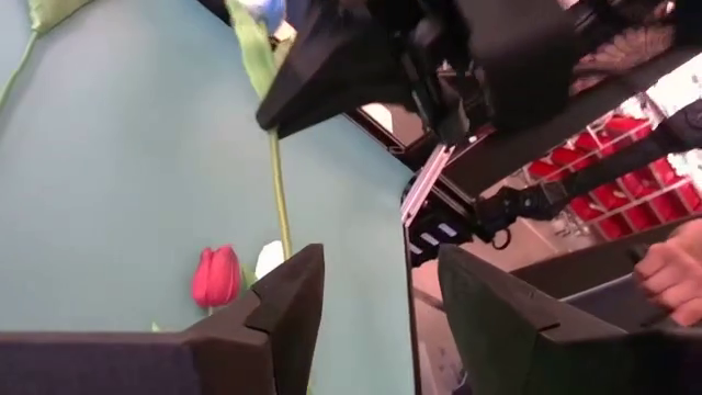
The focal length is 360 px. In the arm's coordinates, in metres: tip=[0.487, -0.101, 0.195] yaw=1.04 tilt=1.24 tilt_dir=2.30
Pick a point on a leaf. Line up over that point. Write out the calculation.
Leaf: pixel (251, 49)
Where the gripper would land: below the picture
Gap right in the picture ≈ -0.057 m
Gap up in the picture ≈ 0.117 m
Picture right, in the arm's axes = (cos(yaw), sin(yaw)) = (cos(1.04), sin(1.04)) = (0.506, 0.862)
Picture up, in the arm's axes = (-sin(yaw), cos(yaw)) = (-0.862, 0.506)
Move = gap right * picture right + gap up * picture up = -0.057 * (0.506, 0.862) + 0.117 * (-0.862, 0.506) = (-0.130, 0.010) m
Target = tip + move = (0.487, -0.101) + (-0.130, 0.010) = (0.357, -0.091) m
Length of the move = sqrt((-0.130)^2 + 0.010^2) = 0.130 m
Lined up before moving (within 0.02 m)? 0.130 >= 0.02, so no
